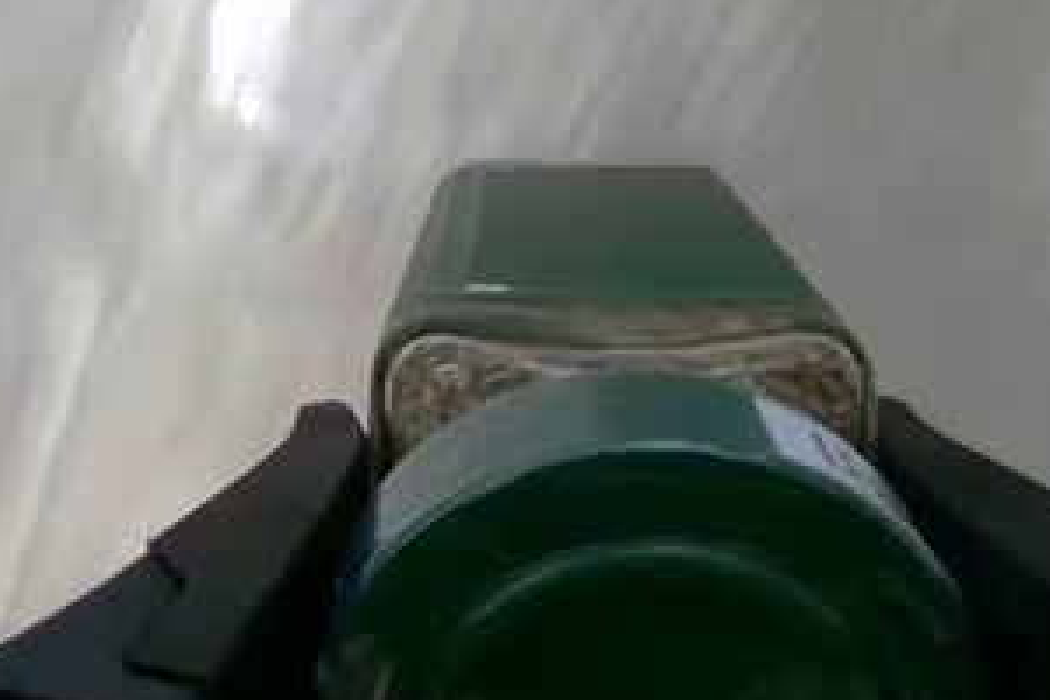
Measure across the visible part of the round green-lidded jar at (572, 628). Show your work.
Actual size: about 3.7 cm
Endpoints: (334, 628), (967, 628)
Size in the image = 967 - 334 = 633 px
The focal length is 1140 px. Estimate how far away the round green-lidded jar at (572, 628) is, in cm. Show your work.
Depth = focal length * actual size / size in the image = 1140 * 3.7 / 633 = 6.7 cm
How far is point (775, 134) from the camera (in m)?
0.230
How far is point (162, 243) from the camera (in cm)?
22.9
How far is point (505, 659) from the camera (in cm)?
6.4
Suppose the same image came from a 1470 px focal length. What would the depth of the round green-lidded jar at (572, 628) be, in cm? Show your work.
Depth = focal length * actual size / size in the image = 1470 * 3.7 / 633 = 8.6 cm
